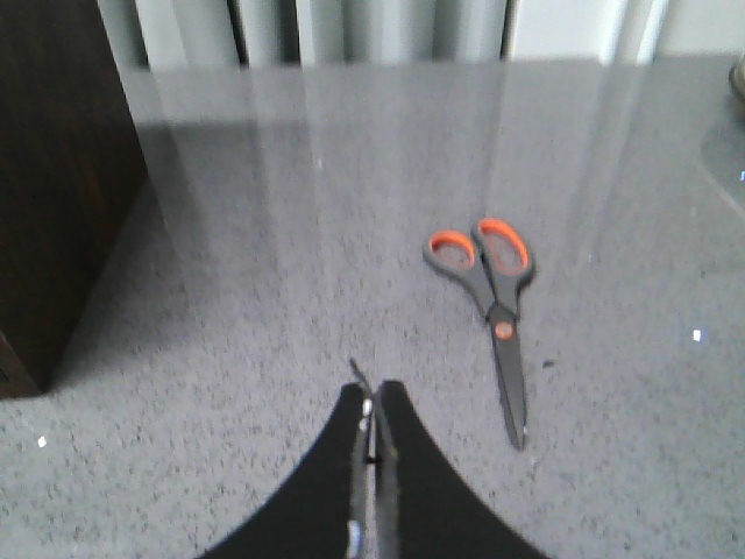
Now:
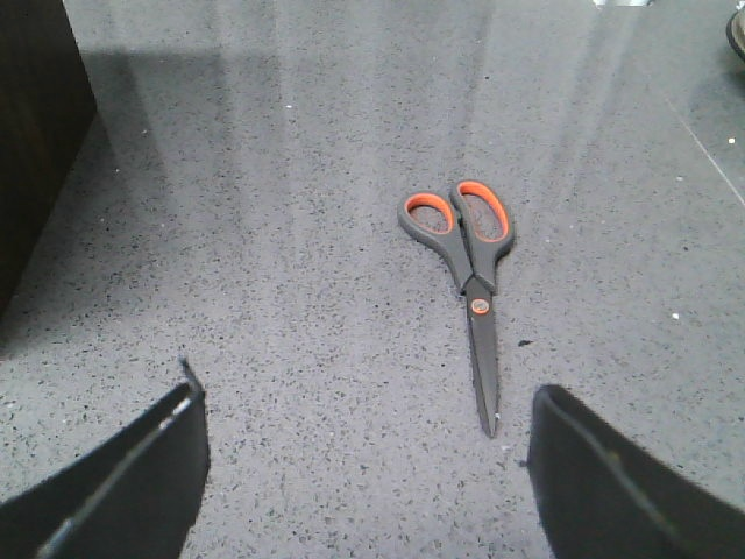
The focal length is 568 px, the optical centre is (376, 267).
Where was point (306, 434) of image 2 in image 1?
hidden
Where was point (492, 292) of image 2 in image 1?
[516, 318]
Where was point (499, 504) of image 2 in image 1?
[531, 512]
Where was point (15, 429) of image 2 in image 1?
[75, 449]
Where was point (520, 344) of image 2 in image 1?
[545, 364]
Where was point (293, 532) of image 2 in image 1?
hidden
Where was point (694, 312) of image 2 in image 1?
[714, 331]
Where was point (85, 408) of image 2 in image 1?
[139, 430]
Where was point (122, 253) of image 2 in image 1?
[171, 294]
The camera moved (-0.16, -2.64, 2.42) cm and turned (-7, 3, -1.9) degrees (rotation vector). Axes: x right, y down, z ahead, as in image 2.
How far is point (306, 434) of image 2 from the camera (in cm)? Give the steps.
Same point in image 1: hidden, so can't triangulate
Depth by eye ≈ 29.3 cm
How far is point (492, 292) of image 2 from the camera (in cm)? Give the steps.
Same point in image 1: (516, 318)
Lens distortion: small
Without the rotation = (516, 318) rotated by (7, -3, 1.9) degrees = (484, 252)
Shift in y = 252 - 292 = -40 px
Pixels from centre = 252 - 267 = -15 px
Depth = (focal length · move down - pixels from centre · move ahead) / shift = (568 · (-2.64) - (-15) · 2.42) / (-40) = (-1499.52 - (-36.3)) / (-40) = -1463.22 / (-40) = 36.6 cm
